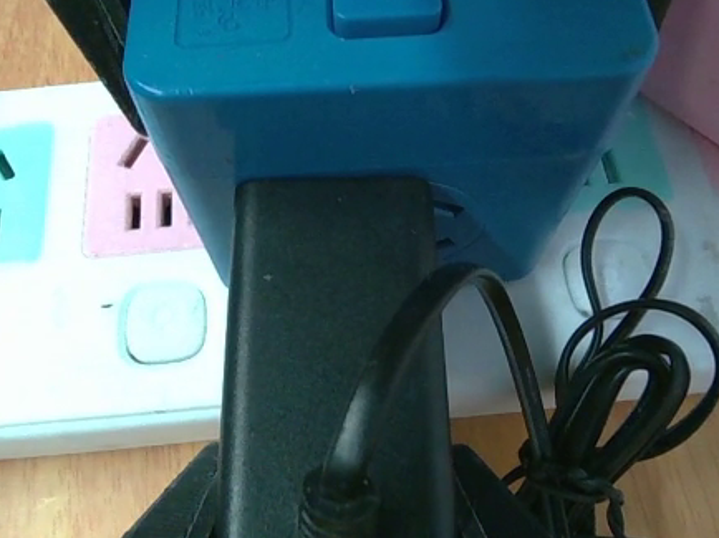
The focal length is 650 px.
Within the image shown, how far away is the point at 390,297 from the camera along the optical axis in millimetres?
76

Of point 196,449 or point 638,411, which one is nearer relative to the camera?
point 638,411

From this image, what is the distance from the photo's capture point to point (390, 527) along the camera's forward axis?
0.067 metres

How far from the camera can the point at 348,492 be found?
63 millimetres

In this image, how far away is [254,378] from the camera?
0.234ft

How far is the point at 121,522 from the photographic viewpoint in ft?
0.444

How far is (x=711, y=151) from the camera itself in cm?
12.9

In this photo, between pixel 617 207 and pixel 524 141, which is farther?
pixel 617 207

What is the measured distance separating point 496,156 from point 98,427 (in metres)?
0.083

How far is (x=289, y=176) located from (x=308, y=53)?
0.017m

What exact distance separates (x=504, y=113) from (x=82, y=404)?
8.8cm

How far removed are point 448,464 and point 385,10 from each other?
0.162 ft

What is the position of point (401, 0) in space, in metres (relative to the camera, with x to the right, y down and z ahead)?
(0.005, -0.029, 0.071)

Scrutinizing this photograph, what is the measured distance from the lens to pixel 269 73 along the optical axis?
68 millimetres

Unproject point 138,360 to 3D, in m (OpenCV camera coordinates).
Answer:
(-0.041, 0.017, 0.118)

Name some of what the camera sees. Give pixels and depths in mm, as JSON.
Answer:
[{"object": "plug", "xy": [328, 371], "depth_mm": 72}]

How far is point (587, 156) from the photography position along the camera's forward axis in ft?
0.272

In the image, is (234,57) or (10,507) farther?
(10,507)
